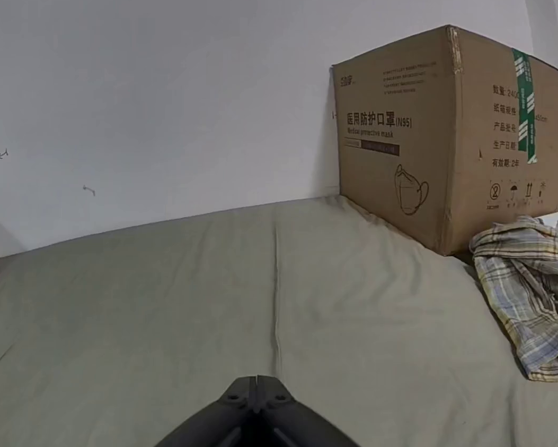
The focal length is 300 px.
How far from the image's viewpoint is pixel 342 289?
0.511 m

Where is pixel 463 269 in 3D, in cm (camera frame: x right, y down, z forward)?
(38.0, 8.5, 54.1)

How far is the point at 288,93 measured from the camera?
101.9 cm

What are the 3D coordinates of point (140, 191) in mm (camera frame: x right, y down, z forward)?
(-484, -121, 982)

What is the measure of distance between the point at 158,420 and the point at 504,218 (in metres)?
0.823

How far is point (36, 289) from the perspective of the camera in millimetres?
580

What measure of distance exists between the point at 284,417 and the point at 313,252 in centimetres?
59.4

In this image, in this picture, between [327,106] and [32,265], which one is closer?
[32,265]

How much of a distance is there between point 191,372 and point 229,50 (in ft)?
3.199

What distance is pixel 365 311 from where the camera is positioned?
1.460ft

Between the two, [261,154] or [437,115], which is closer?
[437,115]

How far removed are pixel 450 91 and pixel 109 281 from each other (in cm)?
83.5

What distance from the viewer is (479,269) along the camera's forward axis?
1.618 ft

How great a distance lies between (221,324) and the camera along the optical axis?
0.440 meters

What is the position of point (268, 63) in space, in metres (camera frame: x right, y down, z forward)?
(-0.029, -0.560, 0.969)

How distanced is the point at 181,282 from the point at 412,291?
44.0cm

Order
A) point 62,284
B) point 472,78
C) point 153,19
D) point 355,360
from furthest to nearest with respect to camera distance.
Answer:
point 153,19 → point 62,284 → point 472,78 → point 355,360

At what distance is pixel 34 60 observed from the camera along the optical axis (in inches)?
28.59

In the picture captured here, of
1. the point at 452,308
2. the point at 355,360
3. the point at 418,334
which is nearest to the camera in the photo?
the point at 355,360

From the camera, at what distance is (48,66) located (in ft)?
2.470

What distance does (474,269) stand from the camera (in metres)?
0.533

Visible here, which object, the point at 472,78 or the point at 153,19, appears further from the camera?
the point at 153,19

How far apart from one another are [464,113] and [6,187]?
1426mm
